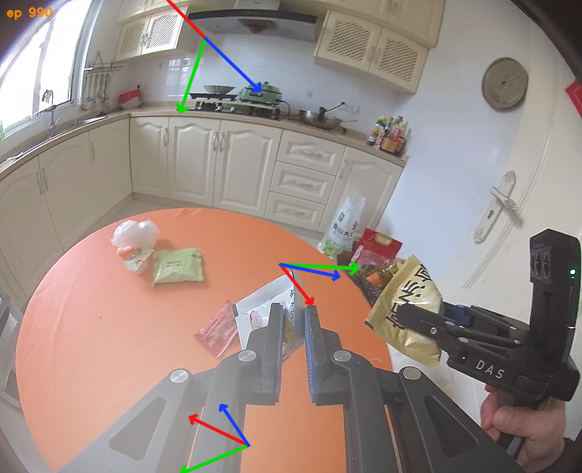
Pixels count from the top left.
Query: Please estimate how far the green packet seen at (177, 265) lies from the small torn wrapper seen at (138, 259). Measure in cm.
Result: 7.0 cm
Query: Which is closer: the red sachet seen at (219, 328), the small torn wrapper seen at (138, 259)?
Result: The red sachet
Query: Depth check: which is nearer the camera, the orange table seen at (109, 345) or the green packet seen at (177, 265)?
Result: The orange table
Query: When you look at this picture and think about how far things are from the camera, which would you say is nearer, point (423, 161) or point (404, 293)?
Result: Point (404, 293)
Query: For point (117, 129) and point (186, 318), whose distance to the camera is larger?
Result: Point (117, 129)
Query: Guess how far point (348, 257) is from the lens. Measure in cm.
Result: 137.6 cm
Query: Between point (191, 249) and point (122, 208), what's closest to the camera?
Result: Point (191, 249)
